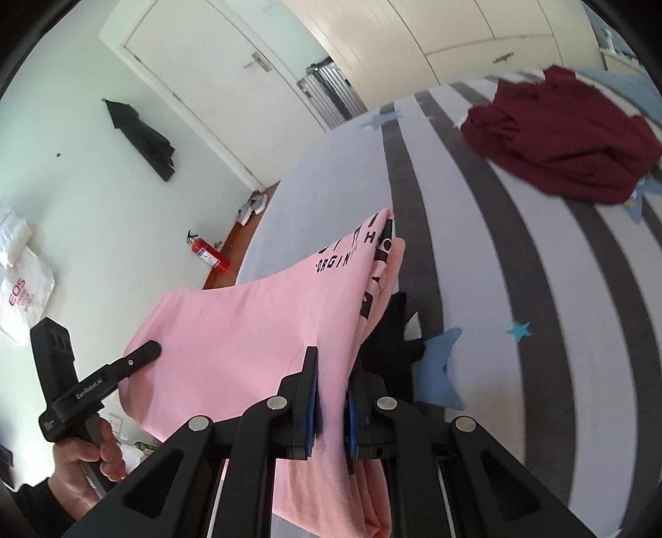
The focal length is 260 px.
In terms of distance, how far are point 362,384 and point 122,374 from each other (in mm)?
239

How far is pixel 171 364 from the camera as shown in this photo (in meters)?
0.203

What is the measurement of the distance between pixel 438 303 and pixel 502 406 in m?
0.105

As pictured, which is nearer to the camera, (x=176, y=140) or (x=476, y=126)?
(x=476, y=126)

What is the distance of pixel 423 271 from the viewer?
0.771 ft

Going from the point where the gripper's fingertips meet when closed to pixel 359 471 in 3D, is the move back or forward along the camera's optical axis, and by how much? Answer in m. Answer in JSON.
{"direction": "back", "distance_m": 0.046}

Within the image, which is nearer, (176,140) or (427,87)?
(427,87)

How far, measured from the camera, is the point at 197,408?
0.179 meters

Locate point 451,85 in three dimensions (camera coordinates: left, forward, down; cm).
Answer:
(-30.5, 44.1, -51.4)

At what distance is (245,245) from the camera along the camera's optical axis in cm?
176.8

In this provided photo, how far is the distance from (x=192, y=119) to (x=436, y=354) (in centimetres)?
235.1

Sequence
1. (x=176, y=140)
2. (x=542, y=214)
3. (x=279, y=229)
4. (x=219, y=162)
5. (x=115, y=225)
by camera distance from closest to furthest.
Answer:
1. (x=542, y=214)
2. (x=279, y=229)
3. (x=115, y=225)
4. (x=176, y=140)
5. (x=219, y=162)

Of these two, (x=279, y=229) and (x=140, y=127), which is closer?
(x=279, y=229)

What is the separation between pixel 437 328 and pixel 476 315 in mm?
35

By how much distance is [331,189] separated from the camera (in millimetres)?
428

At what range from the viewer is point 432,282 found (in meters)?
0.223

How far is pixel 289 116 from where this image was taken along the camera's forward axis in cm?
157.4

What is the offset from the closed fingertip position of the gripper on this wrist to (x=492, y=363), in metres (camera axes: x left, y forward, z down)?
(-0.118, 0.025, 0.020)

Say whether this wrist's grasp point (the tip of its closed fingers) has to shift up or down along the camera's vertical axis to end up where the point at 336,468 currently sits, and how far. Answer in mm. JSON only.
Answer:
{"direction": "down", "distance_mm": 34}

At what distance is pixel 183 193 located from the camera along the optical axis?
1561 millimetres

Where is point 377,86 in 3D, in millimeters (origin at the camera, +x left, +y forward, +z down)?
(-217, 913, -943)

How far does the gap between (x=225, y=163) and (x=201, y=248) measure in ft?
3.002

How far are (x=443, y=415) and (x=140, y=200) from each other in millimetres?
1861

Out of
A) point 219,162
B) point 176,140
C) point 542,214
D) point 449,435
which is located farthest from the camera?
point 219,162

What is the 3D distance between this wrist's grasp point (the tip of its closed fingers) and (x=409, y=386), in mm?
84

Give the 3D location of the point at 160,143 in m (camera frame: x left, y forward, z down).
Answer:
(1.255, 1.332, -1.053)

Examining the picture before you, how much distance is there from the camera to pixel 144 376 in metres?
0.205
